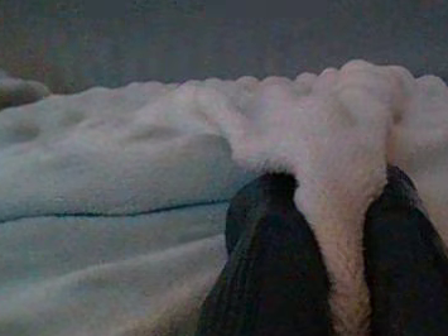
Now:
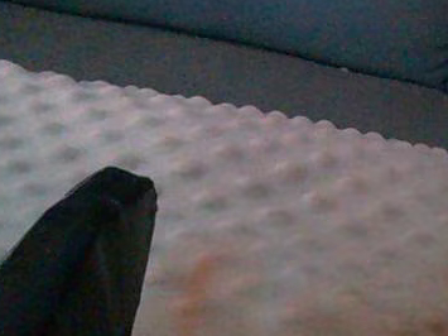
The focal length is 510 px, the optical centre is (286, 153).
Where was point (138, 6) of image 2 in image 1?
out of view
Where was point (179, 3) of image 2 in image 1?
out of view
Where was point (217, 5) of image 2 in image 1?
out of view
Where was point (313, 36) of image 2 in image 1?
out of view
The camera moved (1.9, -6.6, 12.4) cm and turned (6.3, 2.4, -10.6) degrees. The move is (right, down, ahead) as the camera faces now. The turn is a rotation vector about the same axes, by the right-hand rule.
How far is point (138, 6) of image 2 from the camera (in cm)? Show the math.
Same point in image 1: out of view, so can't triangulate
Depth ≈ 47.9 cm
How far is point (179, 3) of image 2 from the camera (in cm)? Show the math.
Same point in image 1: out of view, so can't triangulate
Depth ≈ 47.3 cm
